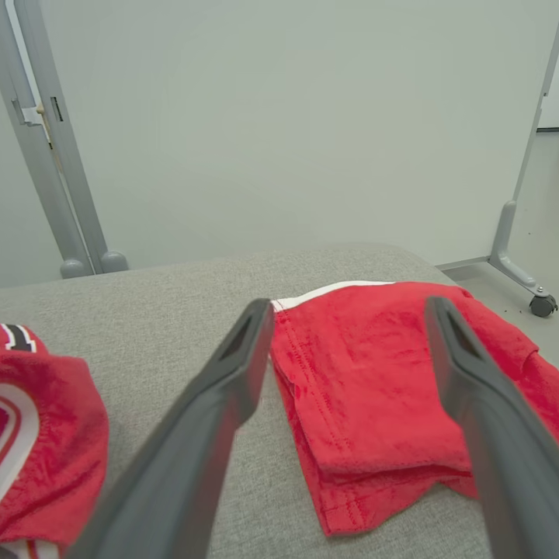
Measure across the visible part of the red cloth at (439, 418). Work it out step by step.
Real size ≈ 13.4 cm
Edges: (396, 283), (463, 493)
Size in pixels = √((463 - 396)² + (493 - 283)²) = 220 px
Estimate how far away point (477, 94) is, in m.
0.767
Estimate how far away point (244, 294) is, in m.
0.348
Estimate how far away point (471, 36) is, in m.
0.690
